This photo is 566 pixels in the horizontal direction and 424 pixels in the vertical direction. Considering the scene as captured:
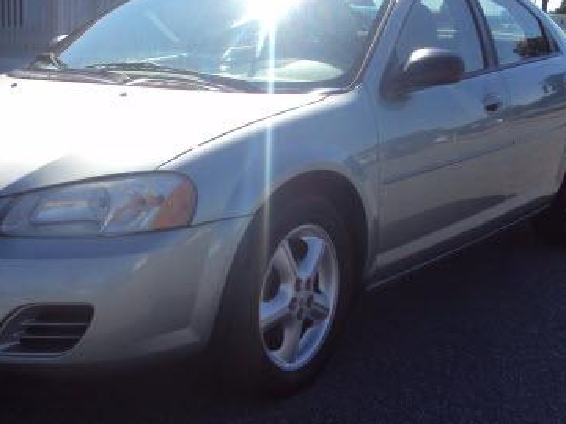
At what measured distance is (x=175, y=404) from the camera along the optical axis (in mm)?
3988

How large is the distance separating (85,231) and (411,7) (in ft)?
6.88

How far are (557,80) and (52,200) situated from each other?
11.5 ft

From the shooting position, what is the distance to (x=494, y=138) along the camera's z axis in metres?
5.26

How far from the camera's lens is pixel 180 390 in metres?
4.12

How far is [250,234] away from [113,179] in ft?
1.64

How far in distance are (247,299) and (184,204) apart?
0.41m

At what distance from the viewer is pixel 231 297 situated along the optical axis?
3692 mm

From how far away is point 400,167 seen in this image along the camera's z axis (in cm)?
451

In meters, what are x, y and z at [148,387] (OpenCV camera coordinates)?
(-0.50, 0.65, 4.14)

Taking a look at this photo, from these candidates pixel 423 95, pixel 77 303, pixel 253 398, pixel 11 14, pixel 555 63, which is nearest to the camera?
pixel 77 303

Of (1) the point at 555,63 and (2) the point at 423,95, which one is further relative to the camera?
(1) the point at 555,63

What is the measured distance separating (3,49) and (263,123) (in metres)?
10.6

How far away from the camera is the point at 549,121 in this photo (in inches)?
235

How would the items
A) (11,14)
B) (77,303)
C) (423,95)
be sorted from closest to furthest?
(77,303)
(423,95)
(11,14)

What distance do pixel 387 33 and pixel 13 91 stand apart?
1.55 m

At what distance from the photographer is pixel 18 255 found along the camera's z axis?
11.0 ft

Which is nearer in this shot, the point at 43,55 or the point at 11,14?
the point at 43,55

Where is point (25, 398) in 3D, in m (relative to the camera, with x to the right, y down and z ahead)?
(-0.91, 0.66, 3.95)

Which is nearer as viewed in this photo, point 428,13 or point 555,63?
point 428,13

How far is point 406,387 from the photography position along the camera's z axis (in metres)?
4.33

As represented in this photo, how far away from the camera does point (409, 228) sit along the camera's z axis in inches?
184

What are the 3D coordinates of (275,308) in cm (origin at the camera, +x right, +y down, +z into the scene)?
(-3, 34, 400)
